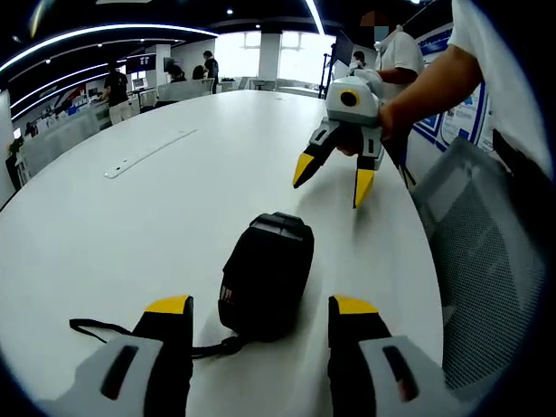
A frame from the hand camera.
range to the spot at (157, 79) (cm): 276.4
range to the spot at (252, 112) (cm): 72.6
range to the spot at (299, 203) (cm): 26.7
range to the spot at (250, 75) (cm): 484.8
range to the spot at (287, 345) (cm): 12.3
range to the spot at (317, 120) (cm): 73.0
